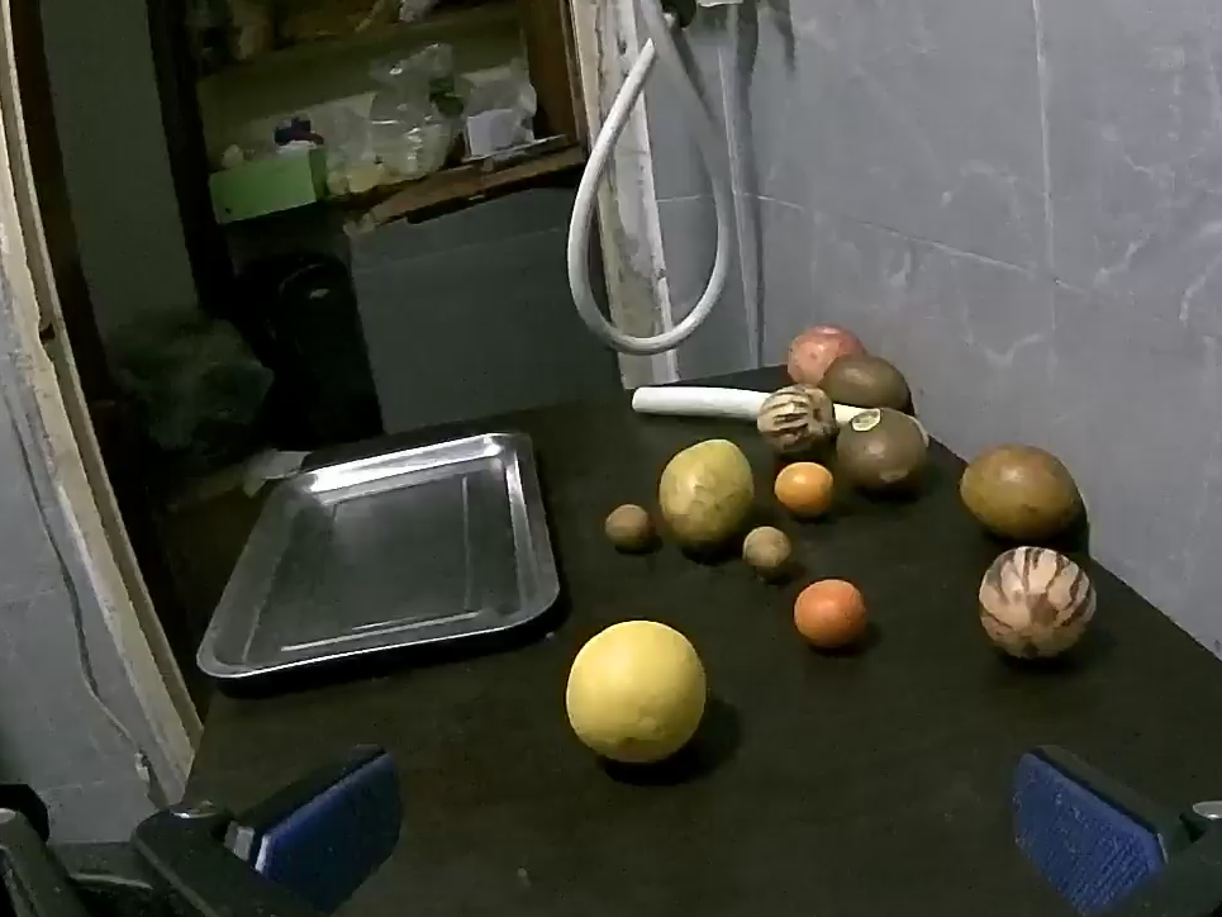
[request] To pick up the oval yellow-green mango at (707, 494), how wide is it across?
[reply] 5.7 cm
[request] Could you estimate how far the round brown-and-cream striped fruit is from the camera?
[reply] 40.5 cm
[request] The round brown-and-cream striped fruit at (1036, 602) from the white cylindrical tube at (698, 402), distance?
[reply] 40.7 cm
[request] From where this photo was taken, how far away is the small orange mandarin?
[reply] 44.6 cm
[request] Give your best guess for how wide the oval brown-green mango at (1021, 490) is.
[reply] 6.4 cm
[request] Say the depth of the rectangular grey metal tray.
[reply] 48.8 cm
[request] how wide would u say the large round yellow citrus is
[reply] 5.7 cm
